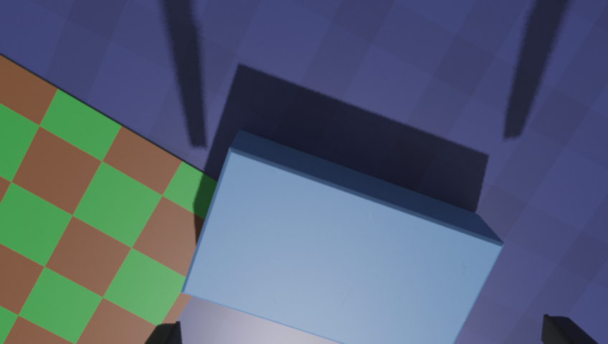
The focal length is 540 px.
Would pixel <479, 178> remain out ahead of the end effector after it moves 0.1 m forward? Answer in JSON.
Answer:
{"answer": false}
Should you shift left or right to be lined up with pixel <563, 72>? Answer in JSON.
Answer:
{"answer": "right"}
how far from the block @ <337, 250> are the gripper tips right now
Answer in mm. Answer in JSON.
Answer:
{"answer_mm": 22}
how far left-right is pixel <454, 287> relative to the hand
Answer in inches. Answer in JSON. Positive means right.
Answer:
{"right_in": 1}
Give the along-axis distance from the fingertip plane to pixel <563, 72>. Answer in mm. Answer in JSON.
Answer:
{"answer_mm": 43}
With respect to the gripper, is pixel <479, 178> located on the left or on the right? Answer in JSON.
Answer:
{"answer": "right"}
